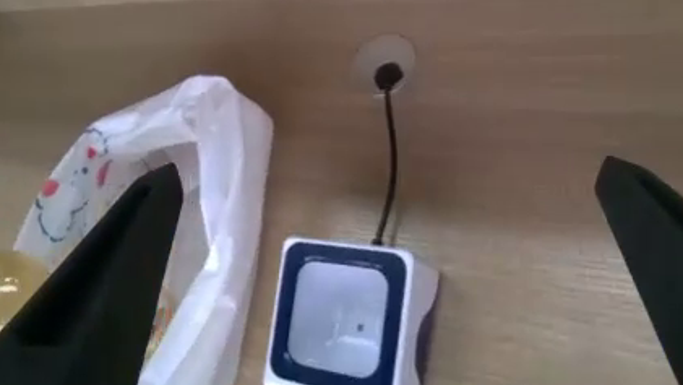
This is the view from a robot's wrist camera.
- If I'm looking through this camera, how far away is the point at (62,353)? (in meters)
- About 0.072 meters
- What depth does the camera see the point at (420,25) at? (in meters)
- About 0.456 meters
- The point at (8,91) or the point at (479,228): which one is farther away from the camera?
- The point at (8,91)
